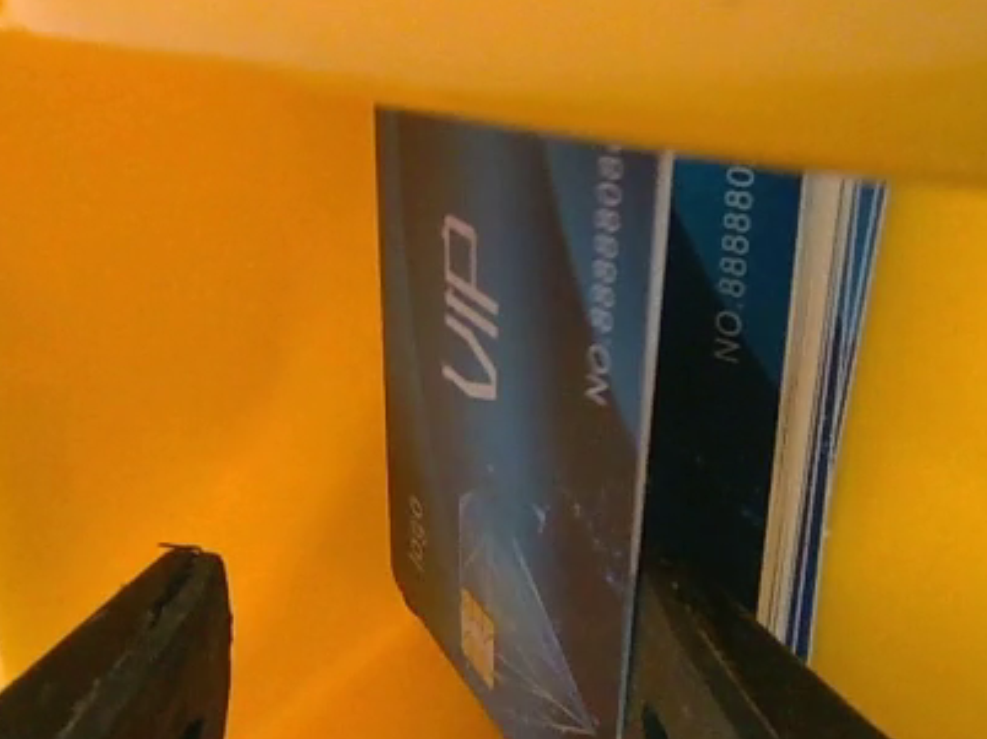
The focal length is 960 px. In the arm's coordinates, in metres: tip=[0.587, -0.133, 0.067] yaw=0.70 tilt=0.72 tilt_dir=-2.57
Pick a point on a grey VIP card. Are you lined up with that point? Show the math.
Grey VIP card: pixel (499, 492)
Going straight down, the gripper lands at: (497, 544)
Gap right in the picture: about -0.001 m
Gap up in the picture: about 0.006 m
Picture right, in the arm's axes = (cos(yaw), sin(yaw)) = (cos(0.70), sin(0.70)) = (0.765, 0.644)
Picture up, in the arm's axes = (-sin(yaw), cos(yaw)) = (-0.644, 0.765)
Move = gap right * picture right + gap up * picture up = -0.001 * (0.765, 0.644) + 0.006 * (-0.644, 0.765) = (-0.005, 0.004) m
Target = tip + move = (0.587, -0.133) + (-0.005, 0.004) = (0.582, -0.129) m
Length of the move = sqrt((-0.005)^2 + 0.004^2) = 0.006 m
Lined up (within 0.02 m)? 0.006 < 0.02, so yes
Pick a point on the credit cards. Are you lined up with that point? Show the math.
Credit cards: pixel (524, 418)
Going straight down, the gripper lands at: (497, 544)
Gap right in the picture: about 0.003 m
Gap up in the picture: about 0.017 m
Picture right, in the arm's axes = (cos(yaw), sin(yaw)) = (cos(0.70), sin(0.70)) = (0.765, 0.644)
Picture up, in the arm's axes = (-sin(yaw), cos(yaw)) = (-0.644, 0.765)
Move = gap right * picture right + gap up * picture up = 0.003 * (0.765, 0.644) + 0.017 * (-0.644, 0.765) = (-0.009, 0.015) m
Target = tip + move = (0.587, -0.133) + (-0.009, 0.015) = (0.578, -0.118) m
Length of the move = sqrt((-0.009)^2 + 0.015^2) = 0.017 m
Lined up (within 0.02 m)? 0.017 < 0.02, so yes
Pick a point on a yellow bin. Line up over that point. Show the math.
Yellow bin: pixel (133, 317)
Going straight down, the gripper lands at: (497, 544)
Gap right in the picture: about -0.026 m
Gap up in the picture: about 0.028 m
Picture right, in the arm's axes = (cos(yaw), sin(yaw)) = (cos(0.70), sin(0.70)) = (0.765, 0.644)
Picture up, in the arm's axes = (-sin(yaw), cos(yaw)) = (-0.644, 0.765)
Move = gap right * picture right + gap up * picture up = -0.026 * (0.765, 0.644) + 0.028 * (-0.644, 0.765) = (-0.038, 0.005) m
Target = tip + move = (0.587, -0.133) + (-0.038, 0.005) = (0.549, -0.128) m
Length of the move = sqrt((-0.038)^2 + 0.005^2) = 0.038 m
Lined up before the move (within 0.02 m)? 0.038 >= 0.02, so no
